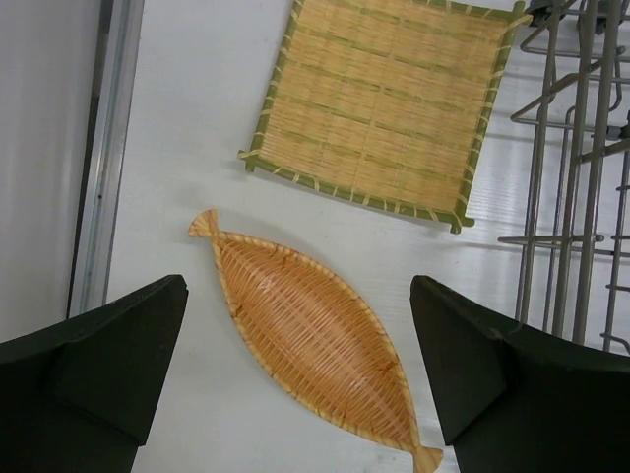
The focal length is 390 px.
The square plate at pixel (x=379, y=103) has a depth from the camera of 37.2 centimetres.
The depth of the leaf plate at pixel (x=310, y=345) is 36.4 centimetres.
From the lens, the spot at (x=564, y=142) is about 37.7 centimetres away.
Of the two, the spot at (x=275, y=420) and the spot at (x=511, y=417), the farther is the spot at (x=275, y=420).
